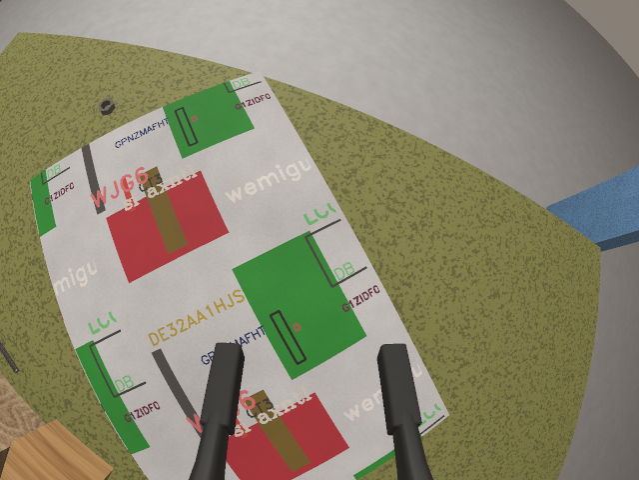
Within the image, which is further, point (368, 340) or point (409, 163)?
point (409, 163)

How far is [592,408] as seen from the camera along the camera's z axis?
42.67 inches

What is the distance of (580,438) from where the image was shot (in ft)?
3.386

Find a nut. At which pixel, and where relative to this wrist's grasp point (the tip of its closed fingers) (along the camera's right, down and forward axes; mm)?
(105,104), offset (-131, -126, 42)

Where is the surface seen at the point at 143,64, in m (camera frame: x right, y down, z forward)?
(-0.118, -0.118, 0.167)

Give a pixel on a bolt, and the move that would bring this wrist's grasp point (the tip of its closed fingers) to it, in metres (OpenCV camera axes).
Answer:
(8, 358), offset (-0.173, 0.025, -0.004)

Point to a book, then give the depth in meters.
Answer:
(225, 265), 0.122 meters

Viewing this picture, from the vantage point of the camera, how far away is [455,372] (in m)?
0.163

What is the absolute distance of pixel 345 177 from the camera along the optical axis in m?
0.176

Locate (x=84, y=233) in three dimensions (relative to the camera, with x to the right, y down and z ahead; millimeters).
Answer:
(-103, -3, 112)

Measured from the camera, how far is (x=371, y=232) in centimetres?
17.1

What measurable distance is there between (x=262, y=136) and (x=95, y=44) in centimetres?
17.5

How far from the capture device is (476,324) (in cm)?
17.3

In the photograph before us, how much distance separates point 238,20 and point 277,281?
1.449 meters

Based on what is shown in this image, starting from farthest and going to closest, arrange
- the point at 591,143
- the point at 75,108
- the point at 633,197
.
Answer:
the point at 591,143, the point at 633,197, the point at 75,108

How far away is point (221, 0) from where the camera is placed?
1.148m

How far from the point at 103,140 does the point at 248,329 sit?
11.2cm

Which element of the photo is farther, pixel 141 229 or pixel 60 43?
pixel 60 43

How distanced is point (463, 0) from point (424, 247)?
2332mm

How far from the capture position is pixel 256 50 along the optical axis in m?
1.108
